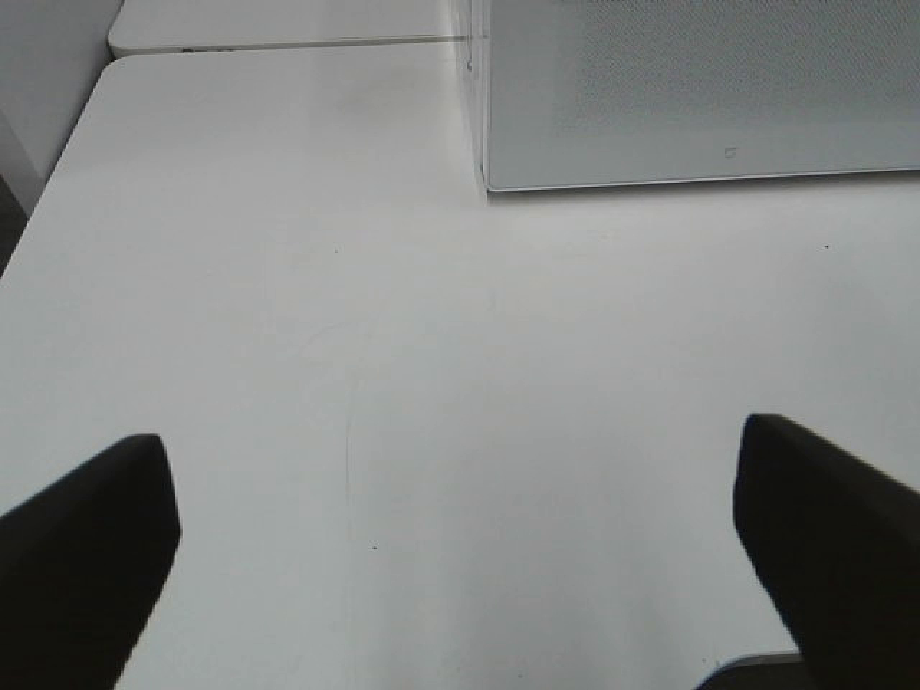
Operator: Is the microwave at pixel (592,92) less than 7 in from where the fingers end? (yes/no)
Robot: No
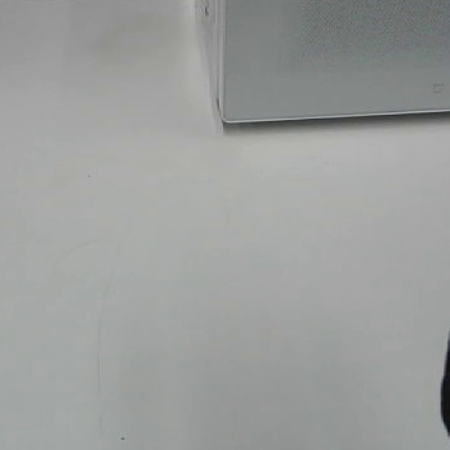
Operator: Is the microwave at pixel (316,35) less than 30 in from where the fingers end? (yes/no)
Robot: Yes
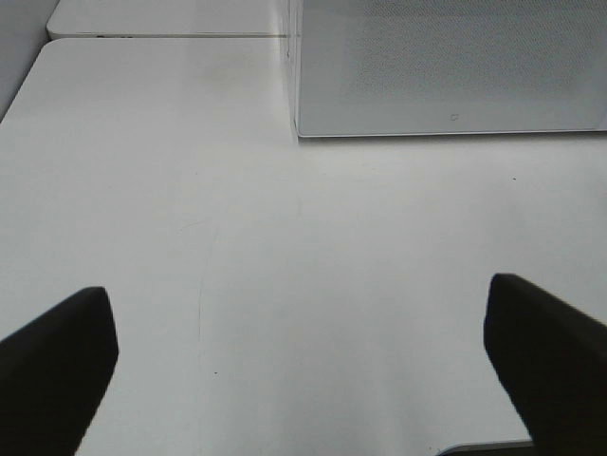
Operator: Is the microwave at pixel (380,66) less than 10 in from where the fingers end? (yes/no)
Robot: No
